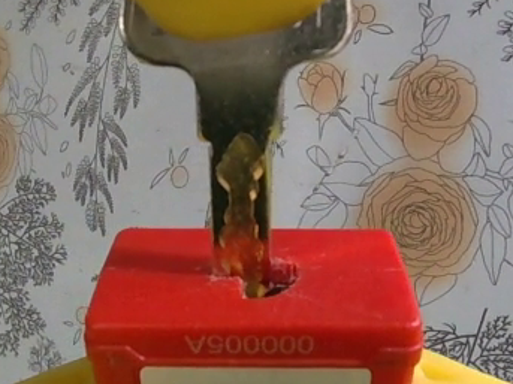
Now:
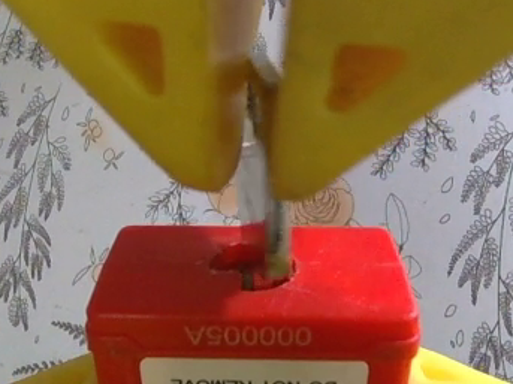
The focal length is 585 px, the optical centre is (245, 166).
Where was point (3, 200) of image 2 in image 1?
[77, 98]
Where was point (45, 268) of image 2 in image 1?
[122, 170]
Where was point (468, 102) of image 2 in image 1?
out of view
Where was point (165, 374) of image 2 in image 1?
moved
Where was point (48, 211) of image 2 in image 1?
[124, 108]
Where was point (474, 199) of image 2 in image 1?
out of view
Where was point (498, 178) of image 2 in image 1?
out of view
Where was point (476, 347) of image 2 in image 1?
out of view
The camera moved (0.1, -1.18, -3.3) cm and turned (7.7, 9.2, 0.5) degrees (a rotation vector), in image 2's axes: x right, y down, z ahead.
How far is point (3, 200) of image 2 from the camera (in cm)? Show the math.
Same point in image 1: (77, 98)
Lens distortion: small
Without the rotation = (77, 98) rotated by (-7.7, -9.2, -0.5) degrees = (-29, 177)
Shift in x = -29 - 3 = -32 px
Pixels from centre = -29 - 245 = -274 px
Depth = (focal length · move right - pixels from centre · move ahead) / shift = (585 · 0.1 - (-274) · (-3.3)) / (-32) = (58.5 - 904.2) / (-32) = -845.7 / (-32) = 26.4 cm
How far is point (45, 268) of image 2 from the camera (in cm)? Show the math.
Same point in image 1: (122, 170)
Lens distortion: small
Without the rotation = (122, 170) rotated by (-7.7, -9.2, -0.5) degrees = (18, 253)
Shift in x = 18 - 45 = -27 px
Pixels from centre = 18 - 245 = -227 px
Depth = (focal length · move right - pixels from centre · move ahead) / shift = (585 · 0.1 - (-227) · (-3.3)) / (-27) = (58.5 - 749.1) / (-27) = -690.6 / (-27) = 25.6 cm
